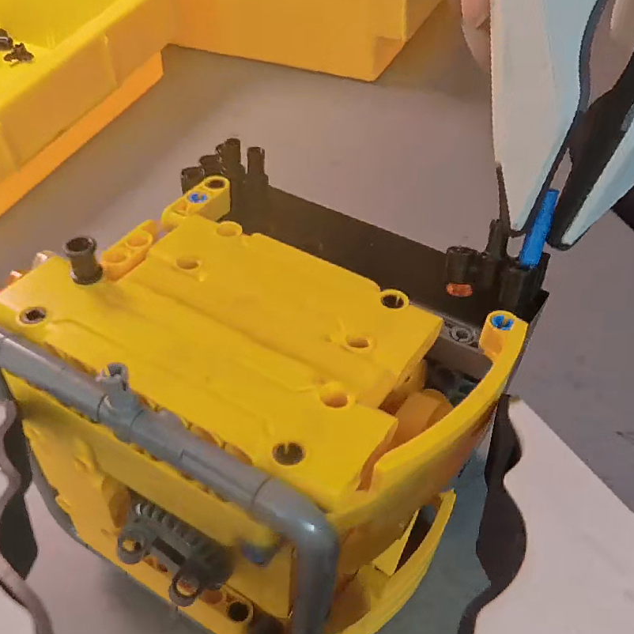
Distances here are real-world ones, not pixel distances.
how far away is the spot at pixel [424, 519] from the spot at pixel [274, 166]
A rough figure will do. roughly 0.22 m
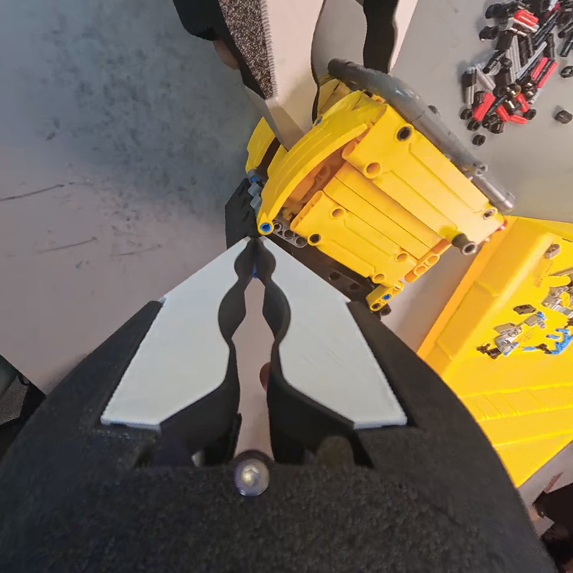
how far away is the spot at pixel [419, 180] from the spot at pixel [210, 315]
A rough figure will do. roughly 0.10 m
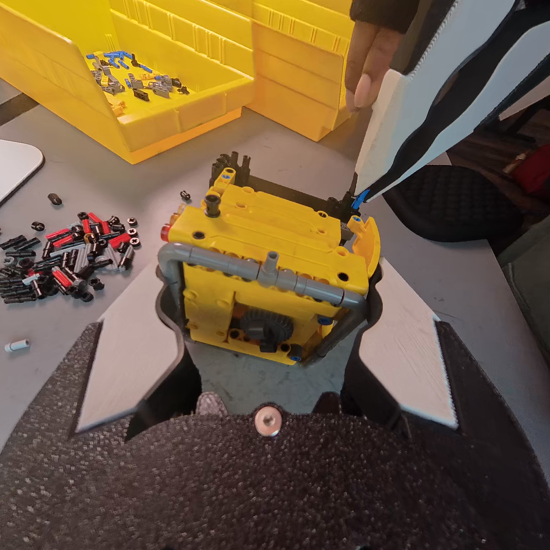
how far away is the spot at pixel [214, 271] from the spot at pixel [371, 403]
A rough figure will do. roughly 0.07 m
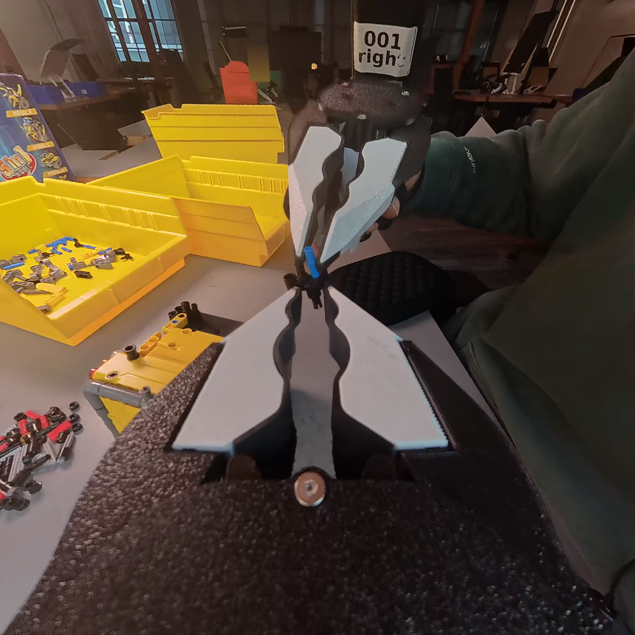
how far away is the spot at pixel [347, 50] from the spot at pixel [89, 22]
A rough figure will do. roughly 3.54 m
